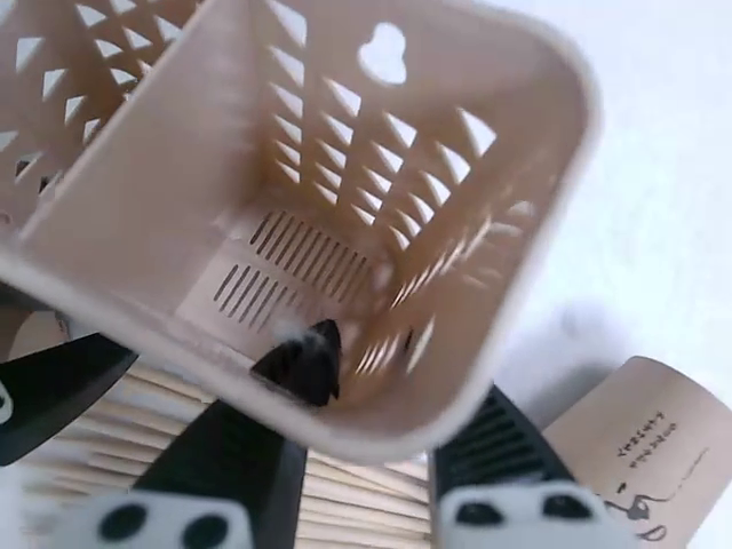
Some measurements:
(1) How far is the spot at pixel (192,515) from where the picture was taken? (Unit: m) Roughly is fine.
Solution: 0.08 m
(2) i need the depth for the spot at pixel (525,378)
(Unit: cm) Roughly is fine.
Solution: 23 cm
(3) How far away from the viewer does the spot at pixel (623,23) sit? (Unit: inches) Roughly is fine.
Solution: 8 in
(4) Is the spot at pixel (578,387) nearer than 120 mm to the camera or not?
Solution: no
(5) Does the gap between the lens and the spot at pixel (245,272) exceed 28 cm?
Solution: no
